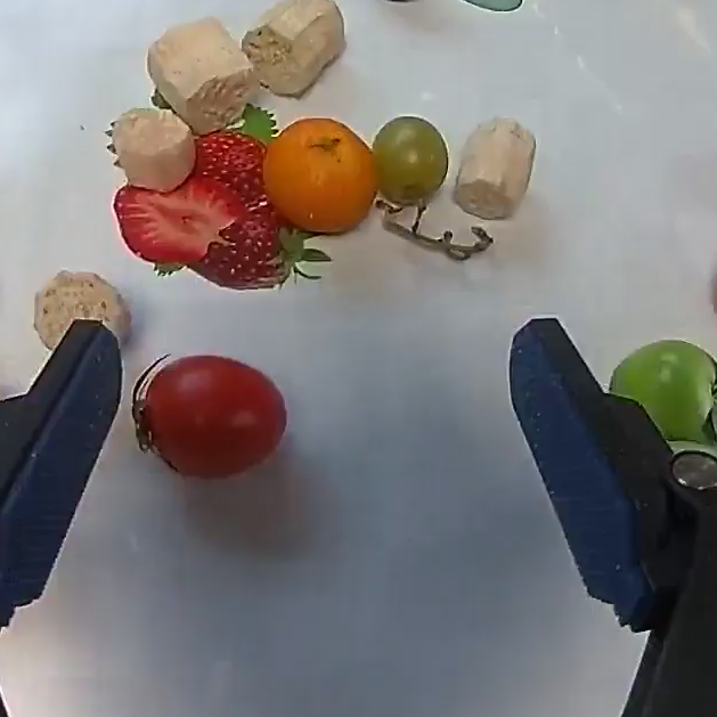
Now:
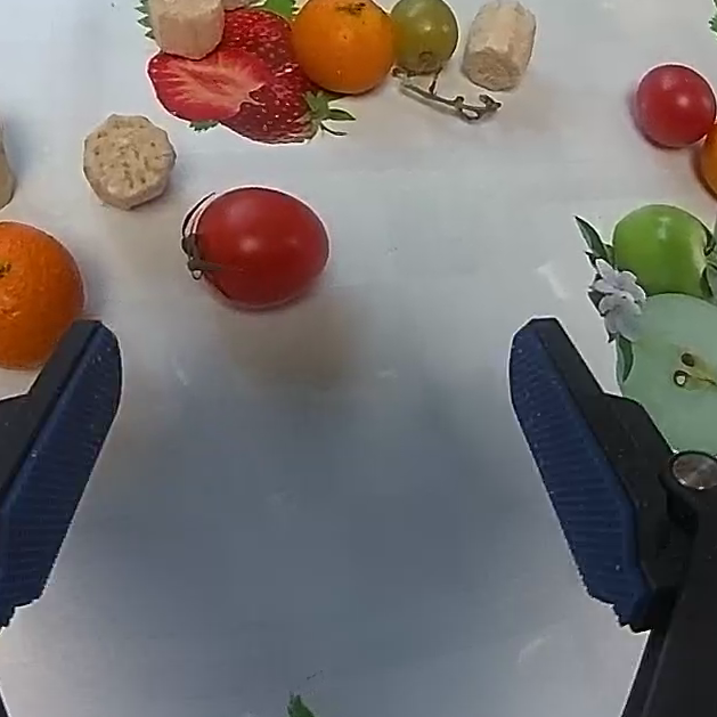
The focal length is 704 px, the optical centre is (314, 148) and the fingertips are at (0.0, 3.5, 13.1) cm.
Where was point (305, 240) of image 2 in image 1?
[261, 413]
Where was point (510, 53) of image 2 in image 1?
[503, 184]
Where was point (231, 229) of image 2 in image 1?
[181, 401]
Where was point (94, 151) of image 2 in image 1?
[43, 309]
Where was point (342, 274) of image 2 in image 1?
[304, 440]
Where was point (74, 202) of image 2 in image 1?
[27, 356]
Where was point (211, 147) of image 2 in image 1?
[174, 294]
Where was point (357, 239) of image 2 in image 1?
[324, 400]
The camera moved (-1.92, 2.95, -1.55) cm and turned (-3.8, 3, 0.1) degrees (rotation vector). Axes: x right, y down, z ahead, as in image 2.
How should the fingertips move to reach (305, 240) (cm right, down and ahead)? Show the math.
Same point in image 1: (261, 413)
Lens distortion: too large to triangulate
Depth ≈ 17.4 cm
Right of the camera = (x - centre x) · depth / focal length = (305 - 314) · 17.4 / 704 = -0.2 cm
Down from the camera = (y - centre y) · depth / focal length = (240 - 148) · 17.4 / 704 = 2.3 cm
From the fingertips = (right, down, depth) - fingertips = (-0.2, 2.3, 17.4) - (0.0, 3.5, 13.1) = (-0.2, -1.2, 4.3) cm
If I closed now, would that point be between the fingertips? no
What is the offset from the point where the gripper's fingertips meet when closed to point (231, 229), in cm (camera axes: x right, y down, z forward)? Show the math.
Same point in image 1: (181, 401)
Lens distortion: too large to triangulate
Depth ≈ 16.8 cm
Right of the camera = (x - centre x) · depth / focal length = (231 - 314) · 16.8 / 704 = -2.0 cm
Down from the camera = (y - centre y) · depth / focal length = (229 - 148) · 16.8 / 704 = 1.9 cm
From the fingertips = (right, down, depth) - fingertips = (-2.0, 1.9, 16.8) - (0.0, 3.5, 13.1) = (-2.0, -1.6, 3.7) cm
If I closed now, would that point be between the fingertips? no
